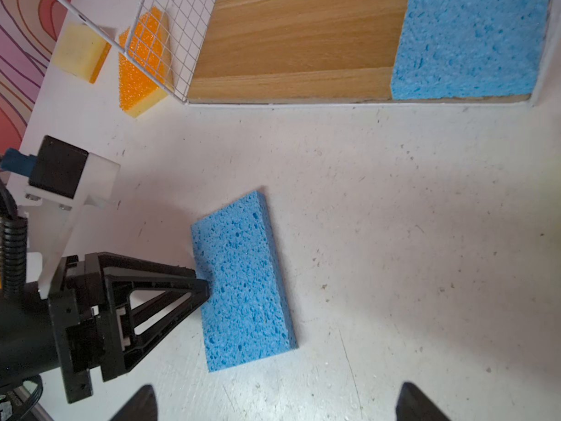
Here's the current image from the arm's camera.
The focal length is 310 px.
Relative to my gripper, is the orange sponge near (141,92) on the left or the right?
Hmm, left.
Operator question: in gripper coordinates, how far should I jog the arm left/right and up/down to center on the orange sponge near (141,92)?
It's 0.147 m to the left and 0.055 m up in the gripper's frame.
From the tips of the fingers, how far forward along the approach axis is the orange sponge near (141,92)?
Still 0.326 m.
